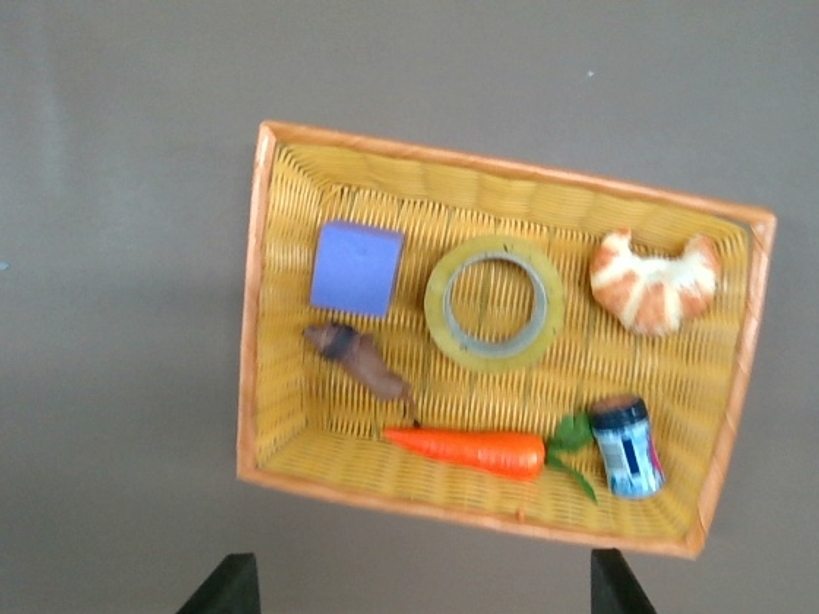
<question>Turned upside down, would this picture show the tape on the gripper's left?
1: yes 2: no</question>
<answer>1</answer>
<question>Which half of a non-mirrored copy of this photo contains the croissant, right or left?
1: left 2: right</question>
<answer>2</answer>
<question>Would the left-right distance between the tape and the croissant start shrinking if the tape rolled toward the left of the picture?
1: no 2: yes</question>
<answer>1</answer>
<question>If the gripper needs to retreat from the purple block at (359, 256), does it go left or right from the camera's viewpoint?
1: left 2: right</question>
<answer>2</answer>
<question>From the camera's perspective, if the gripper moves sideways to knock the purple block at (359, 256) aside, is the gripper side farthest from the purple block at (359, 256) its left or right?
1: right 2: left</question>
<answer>1</answer>
